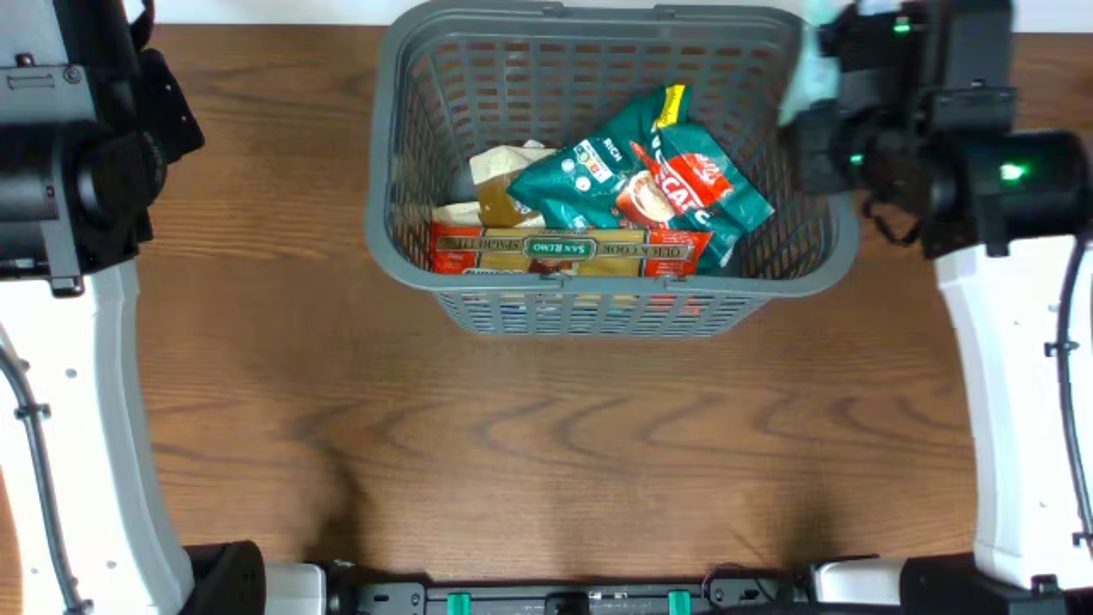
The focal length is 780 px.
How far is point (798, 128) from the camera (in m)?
0.567
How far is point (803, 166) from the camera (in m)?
0.577
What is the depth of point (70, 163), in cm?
32.4
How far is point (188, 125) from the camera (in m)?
0.527
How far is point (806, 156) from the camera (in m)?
0.575
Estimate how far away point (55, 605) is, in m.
0.361
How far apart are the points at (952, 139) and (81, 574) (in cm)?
48.9
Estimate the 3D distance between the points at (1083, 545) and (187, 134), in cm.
58.1
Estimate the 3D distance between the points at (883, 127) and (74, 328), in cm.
48.4
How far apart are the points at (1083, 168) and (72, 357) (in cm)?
51.1
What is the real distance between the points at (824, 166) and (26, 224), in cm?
49.9
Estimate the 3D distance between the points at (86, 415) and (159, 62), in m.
0.272
